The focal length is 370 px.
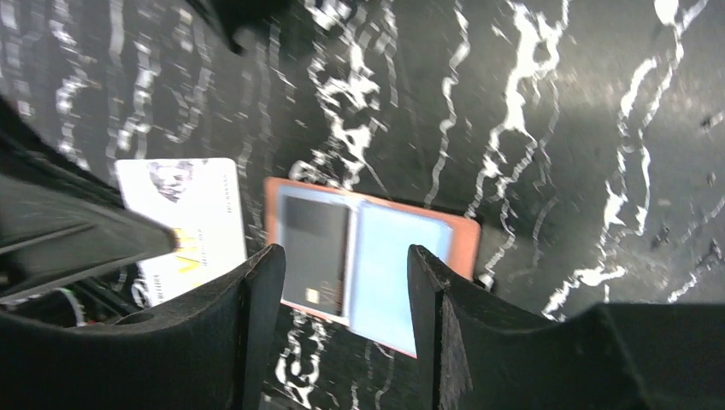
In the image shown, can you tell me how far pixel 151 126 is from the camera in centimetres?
34.3

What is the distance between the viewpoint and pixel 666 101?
17.3 centimetres

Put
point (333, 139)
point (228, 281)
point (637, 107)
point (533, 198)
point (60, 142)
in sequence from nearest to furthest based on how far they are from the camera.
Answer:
point (228, 281)
point (637, 107)
point (533, 198)
point (333, 139)
point (60, 142)

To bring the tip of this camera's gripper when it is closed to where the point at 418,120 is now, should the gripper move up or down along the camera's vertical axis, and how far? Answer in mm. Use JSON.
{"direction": "up", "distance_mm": 72}

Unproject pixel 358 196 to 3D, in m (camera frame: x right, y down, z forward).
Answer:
(-0.003, -0.009, 0.254)

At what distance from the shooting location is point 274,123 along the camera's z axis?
279 millimetres

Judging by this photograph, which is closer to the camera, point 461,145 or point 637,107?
point 637,107

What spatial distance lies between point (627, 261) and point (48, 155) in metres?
0.297

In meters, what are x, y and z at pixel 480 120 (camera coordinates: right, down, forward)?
(0.067, -0.051, 0.212)

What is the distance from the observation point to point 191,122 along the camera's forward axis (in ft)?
1.046

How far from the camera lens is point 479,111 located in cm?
21.2

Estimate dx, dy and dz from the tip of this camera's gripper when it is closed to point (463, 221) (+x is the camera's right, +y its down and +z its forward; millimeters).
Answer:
(68, -10, 71)

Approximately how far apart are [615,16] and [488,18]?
59 millimetres

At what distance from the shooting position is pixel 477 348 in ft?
0.203

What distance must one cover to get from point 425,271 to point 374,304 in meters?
0.154

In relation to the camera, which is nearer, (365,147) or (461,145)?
(461,145)

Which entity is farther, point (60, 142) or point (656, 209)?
point (60, 142)

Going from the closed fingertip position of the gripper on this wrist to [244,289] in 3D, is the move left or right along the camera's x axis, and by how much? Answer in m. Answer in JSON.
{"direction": "left", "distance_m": 0.023}

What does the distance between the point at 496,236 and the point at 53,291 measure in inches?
20.37

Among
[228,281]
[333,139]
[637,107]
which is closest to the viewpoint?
[228,281]

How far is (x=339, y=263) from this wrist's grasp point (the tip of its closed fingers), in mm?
118

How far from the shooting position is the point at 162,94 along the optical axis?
12.90 inches

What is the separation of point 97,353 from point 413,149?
20.7 centimetres

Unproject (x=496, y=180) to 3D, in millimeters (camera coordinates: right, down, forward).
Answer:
(77, -16, 215)

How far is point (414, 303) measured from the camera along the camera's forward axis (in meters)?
0.130

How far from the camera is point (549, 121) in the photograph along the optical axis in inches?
7.73

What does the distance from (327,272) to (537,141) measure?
0.163m
